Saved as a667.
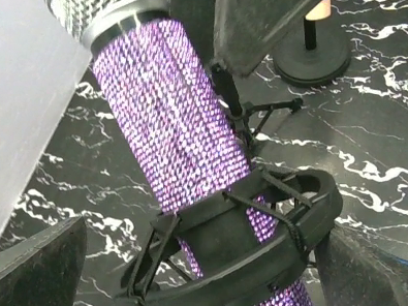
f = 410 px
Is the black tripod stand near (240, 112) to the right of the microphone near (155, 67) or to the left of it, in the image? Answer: right
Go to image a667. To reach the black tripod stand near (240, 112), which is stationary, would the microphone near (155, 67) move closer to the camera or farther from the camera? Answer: farther
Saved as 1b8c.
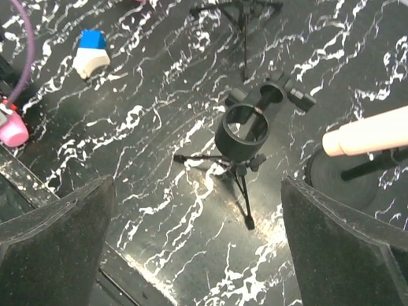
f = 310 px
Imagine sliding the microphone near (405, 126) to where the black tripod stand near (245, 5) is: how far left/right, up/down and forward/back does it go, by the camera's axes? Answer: left 9.6 centimeters, then up 21.0 centimeters, then forward 24.8 centimeters
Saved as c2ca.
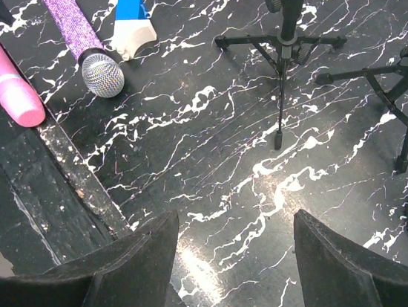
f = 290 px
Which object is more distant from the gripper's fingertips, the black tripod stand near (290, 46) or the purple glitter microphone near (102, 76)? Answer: the purple glitter microphone
